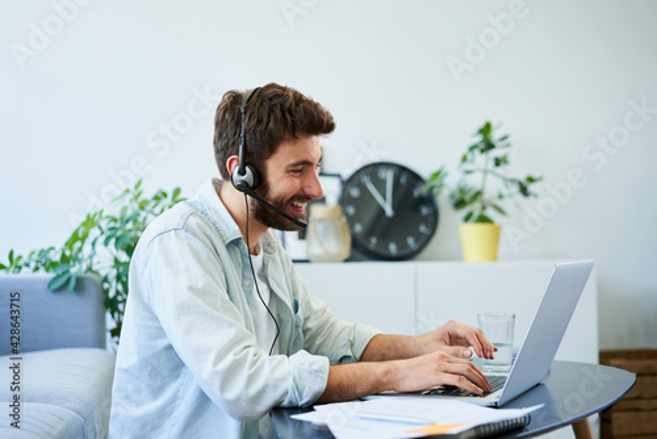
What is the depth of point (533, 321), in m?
1.032
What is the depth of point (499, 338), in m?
1.303
